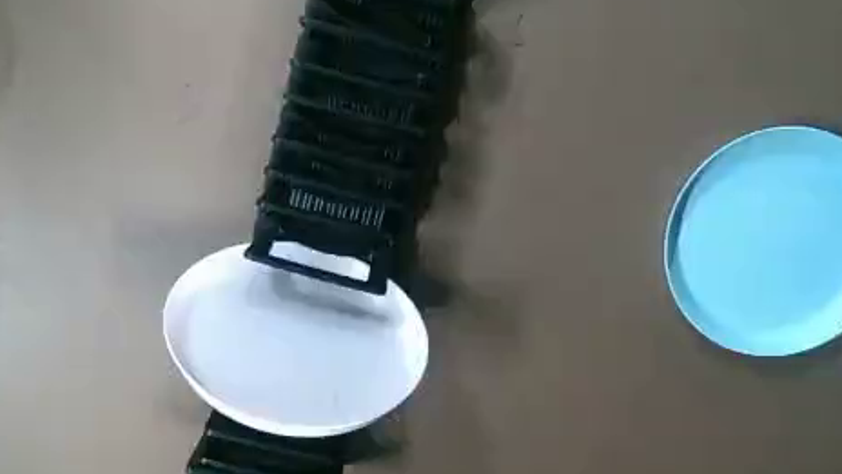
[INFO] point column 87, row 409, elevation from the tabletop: 0 inches
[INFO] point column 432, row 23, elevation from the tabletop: 1 inch
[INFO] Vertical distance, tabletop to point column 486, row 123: 0 inches
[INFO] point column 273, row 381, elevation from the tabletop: 5 inches
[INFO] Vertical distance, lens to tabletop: 22 inches
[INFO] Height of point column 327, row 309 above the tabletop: 2 inches
